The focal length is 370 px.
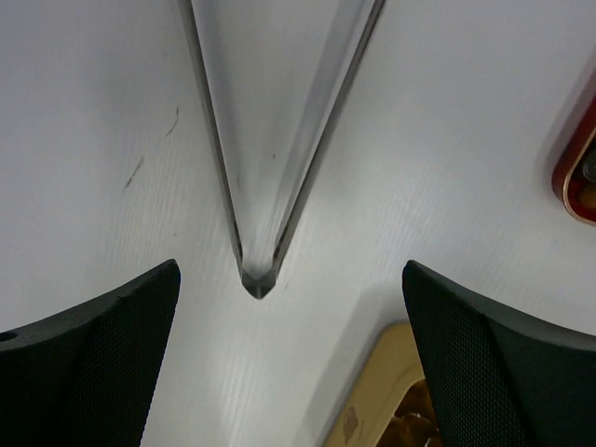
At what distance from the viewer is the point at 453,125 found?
234mm

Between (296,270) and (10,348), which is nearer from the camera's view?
(10,348)

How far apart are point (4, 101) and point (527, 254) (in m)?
0.360

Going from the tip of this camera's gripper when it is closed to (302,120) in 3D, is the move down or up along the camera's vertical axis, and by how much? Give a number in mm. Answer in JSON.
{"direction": "up", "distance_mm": 83}

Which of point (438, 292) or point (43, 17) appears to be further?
point (43, 17)

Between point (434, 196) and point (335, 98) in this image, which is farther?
point (434, 196)

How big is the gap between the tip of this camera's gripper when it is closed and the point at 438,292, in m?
0.058

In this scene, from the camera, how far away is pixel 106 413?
0.091 meters

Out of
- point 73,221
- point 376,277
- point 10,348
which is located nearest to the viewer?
point 10,348

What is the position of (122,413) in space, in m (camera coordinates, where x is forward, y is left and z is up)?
(0.100, 0.049, -0.052)

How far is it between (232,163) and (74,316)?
155mm

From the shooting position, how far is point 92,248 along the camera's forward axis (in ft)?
0.797

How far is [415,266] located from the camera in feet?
0.455

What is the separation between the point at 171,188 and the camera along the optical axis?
0.233 meters

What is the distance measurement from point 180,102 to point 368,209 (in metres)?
0.137

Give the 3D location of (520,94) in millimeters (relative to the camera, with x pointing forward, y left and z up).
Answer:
(231, -141, 84)

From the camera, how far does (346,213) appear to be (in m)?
0.249

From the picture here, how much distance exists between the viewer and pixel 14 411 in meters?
0.063

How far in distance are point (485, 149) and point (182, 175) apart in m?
0.199

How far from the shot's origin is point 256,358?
0.285 m

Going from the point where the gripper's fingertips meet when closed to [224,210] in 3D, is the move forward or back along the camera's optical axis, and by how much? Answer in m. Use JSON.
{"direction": "forward", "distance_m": 0.092}

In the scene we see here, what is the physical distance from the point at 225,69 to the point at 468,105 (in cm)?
15.2

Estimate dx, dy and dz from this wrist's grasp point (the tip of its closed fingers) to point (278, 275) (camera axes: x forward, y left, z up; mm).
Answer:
(112, 11, -17)

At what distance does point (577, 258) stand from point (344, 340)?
191mm

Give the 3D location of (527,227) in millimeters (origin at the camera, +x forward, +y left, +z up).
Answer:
(265, -167, -2)

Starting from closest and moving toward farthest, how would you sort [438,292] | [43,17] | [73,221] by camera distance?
[438,292], [43,17], [73,221]

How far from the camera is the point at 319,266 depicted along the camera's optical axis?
26.2cm
